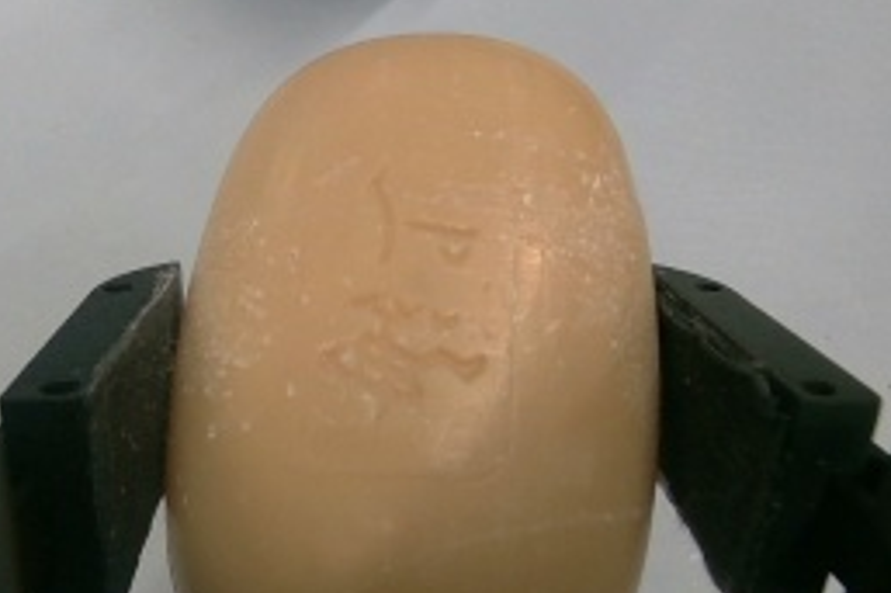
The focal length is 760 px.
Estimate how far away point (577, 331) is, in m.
0.079
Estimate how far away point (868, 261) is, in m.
0.201
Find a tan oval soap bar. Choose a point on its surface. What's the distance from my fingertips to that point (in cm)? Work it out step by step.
Where the fingertips would meet: pixel (390, 304), depth ≈ 10.8 cm
Tan oval soap bar: pixel (417, 390), depth ≈ 7.5 cm
Forward = object depth - fingertip depth = 7.5 - 10.8 = -3.3 cm
Right of the fingertips ≈ 0.1 cm
Down from the fingertips ≈ 1.0 cm
Straight-line distance = √(forward² + right² + down²) = √((-3.3)² + 0.1² + 1.0²) = 3.4 cm
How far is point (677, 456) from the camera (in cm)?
9.2
